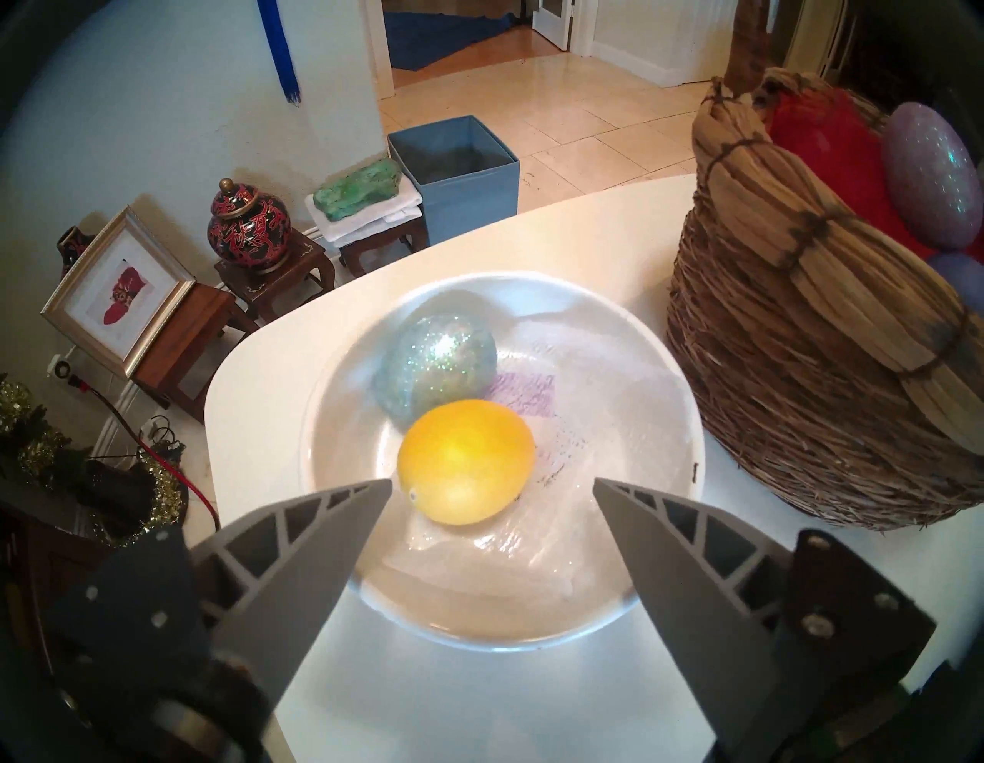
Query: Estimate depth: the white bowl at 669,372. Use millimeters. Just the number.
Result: 134
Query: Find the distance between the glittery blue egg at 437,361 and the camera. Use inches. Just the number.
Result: 5.6
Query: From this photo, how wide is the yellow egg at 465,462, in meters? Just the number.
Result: 0.045
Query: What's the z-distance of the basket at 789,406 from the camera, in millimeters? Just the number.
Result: 118
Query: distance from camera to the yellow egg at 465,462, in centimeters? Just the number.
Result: 11.7
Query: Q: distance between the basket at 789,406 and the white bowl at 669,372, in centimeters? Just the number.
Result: 4.3
